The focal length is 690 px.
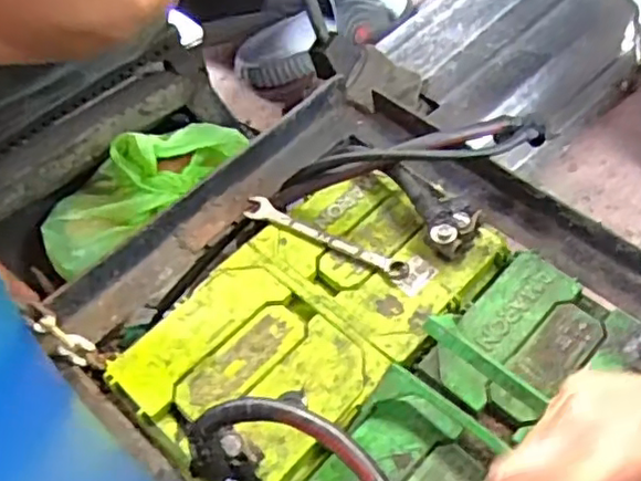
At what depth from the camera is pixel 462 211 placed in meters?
0.550

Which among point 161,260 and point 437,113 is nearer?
point 161,260

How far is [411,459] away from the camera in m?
0.466

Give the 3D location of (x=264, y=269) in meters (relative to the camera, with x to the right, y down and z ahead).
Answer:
(-0.043, 0.023, 0.565)

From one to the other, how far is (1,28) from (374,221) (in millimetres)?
301

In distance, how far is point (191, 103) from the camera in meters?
0.828

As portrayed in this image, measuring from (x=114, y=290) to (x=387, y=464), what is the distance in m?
0.261

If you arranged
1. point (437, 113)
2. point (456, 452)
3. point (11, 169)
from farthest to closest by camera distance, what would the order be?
1. point (437, 113)
2. point (11, 169)
3. point (456, 452)

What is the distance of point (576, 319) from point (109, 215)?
1.689 ft

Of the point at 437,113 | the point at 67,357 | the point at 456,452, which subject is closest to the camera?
the point at 456,452

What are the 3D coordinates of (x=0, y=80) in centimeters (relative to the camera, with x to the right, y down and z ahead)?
(-25.4, -12.9, 59.2)

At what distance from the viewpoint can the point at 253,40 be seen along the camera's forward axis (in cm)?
92.6

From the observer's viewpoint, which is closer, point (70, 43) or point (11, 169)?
point (70, 43)

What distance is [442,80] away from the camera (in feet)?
2.779

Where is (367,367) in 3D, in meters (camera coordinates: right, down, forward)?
(0.035, 0.094, 0.510)

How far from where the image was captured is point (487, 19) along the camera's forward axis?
90.3 cm

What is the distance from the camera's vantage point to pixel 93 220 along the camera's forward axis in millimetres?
795

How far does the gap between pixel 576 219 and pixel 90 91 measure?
50.5cm

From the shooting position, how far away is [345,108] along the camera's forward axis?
65.2 centimetres

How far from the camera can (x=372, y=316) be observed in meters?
0.534

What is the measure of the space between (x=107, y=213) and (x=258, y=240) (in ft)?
0.912

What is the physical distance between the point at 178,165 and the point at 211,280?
0.285 m

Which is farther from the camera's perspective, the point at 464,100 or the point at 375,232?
the point at 464,100
